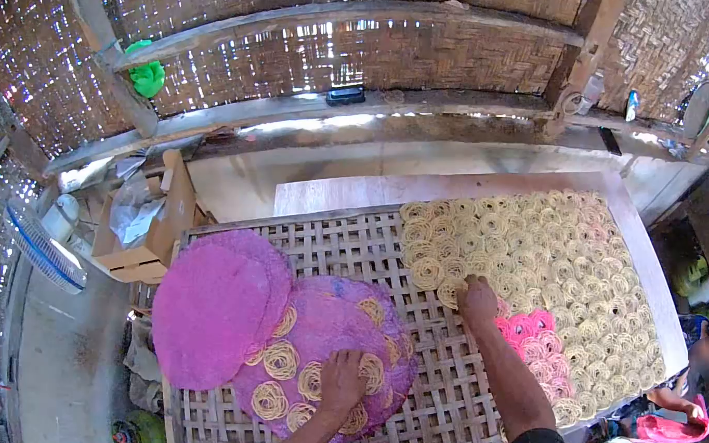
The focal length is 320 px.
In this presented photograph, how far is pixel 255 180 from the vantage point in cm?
99.0

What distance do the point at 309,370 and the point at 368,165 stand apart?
62.4 cm

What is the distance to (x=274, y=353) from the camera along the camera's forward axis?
24.05 inches

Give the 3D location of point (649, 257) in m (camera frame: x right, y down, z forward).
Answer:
(0.937, 0.100, 0.687)

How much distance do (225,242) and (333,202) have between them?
0.30 m

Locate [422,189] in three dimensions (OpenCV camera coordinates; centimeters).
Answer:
(18.7, -9.0, 86.3)

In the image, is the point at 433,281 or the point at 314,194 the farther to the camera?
the point at 314,194

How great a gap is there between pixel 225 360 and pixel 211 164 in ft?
1.91

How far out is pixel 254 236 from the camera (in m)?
0.77

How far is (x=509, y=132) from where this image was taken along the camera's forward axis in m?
0.92

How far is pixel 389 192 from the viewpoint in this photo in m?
0.86

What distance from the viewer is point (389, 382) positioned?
576 mm

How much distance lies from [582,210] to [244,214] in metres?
1.13

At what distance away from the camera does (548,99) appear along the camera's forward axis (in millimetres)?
845

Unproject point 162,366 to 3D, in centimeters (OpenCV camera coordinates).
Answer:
(-46.3, 32.6, 59.3)

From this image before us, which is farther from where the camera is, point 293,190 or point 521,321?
point 293,190

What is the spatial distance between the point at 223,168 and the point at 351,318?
0.61 meters

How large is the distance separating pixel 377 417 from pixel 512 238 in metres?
0.53

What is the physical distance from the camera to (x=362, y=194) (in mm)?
859

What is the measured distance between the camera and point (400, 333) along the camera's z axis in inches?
25.03

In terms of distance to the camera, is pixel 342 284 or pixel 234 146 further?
pixel 234 146
